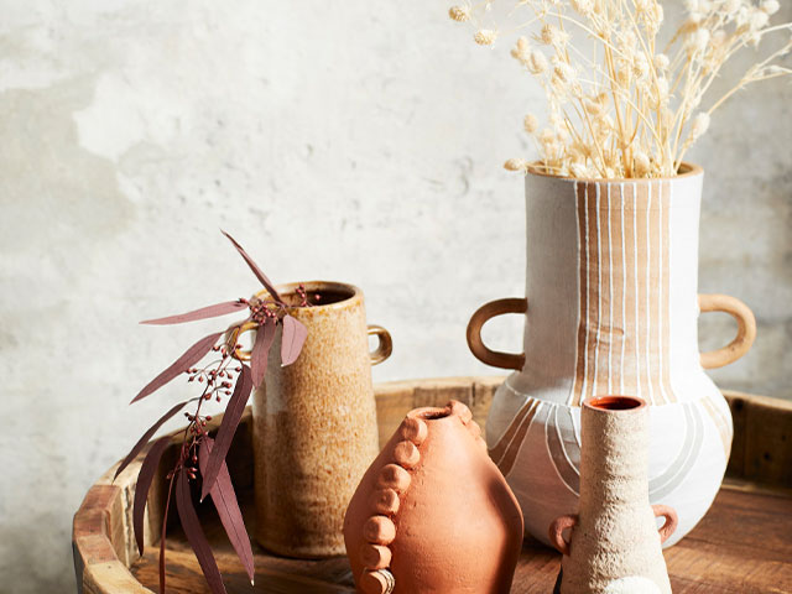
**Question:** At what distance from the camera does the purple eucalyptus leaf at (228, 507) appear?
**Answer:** roughly 1065 millimetres

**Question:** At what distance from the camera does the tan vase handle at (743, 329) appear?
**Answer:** roughly 1285 millimetres

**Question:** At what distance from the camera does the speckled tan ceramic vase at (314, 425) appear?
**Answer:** roughly 1236 millimetres

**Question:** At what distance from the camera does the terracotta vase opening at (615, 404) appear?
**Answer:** roughly 1073 millimetres

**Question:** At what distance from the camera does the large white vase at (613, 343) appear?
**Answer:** roughly 1198 millimetres

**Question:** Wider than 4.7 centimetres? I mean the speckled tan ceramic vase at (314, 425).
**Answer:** yep

